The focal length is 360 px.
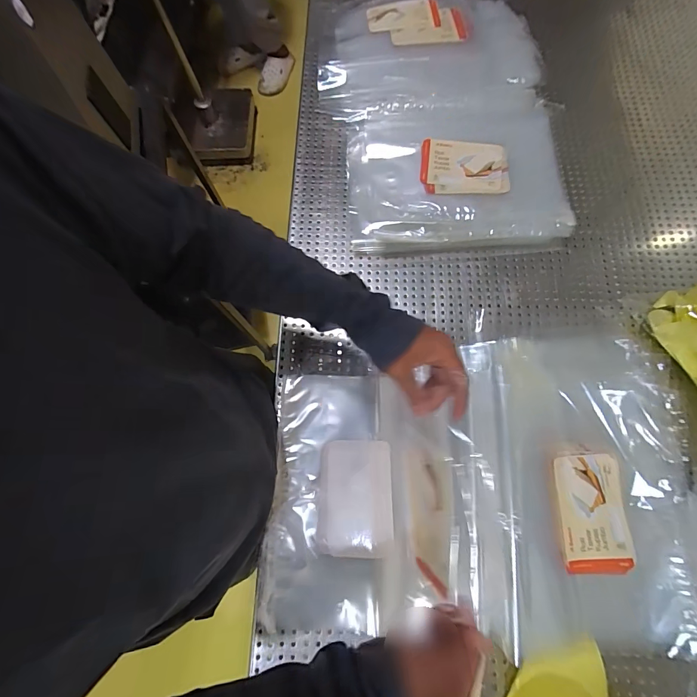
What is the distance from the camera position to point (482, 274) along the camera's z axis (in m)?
0.554

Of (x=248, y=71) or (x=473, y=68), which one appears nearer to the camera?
(x=473, y=68)

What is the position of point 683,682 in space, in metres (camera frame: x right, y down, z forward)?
(0.378, 0.375, 0.404)

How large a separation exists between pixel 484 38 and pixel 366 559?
0.782 metres

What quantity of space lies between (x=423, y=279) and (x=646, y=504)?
407 mm

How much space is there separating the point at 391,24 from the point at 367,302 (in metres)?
0.584

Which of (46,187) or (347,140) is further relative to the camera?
(347,140)

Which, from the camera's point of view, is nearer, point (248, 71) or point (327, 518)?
point (327, 518)

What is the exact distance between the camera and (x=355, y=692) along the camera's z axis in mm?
288

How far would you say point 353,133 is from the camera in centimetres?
61.9

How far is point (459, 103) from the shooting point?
0.568 m

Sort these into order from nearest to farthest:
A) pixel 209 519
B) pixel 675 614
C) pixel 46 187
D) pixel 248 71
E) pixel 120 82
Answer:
pixel 46 187, pixel 209 519, pixel 675 614, pixel 120 82, pixel 248 71

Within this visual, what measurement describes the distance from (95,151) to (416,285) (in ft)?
1.375

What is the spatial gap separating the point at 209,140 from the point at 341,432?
1.534 m

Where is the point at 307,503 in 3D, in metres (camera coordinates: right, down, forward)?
(-0.054, 0.204, 0.478)

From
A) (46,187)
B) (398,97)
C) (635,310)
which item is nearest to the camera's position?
(46,187)

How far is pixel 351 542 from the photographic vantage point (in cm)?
45.6

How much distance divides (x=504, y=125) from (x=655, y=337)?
0.387 metres

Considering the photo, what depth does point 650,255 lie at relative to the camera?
70.0cm

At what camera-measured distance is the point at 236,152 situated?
152.1cm

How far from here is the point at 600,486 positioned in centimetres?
45.4

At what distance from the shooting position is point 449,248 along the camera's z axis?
555 mm

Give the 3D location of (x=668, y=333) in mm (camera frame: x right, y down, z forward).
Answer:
(443, -21, 484)
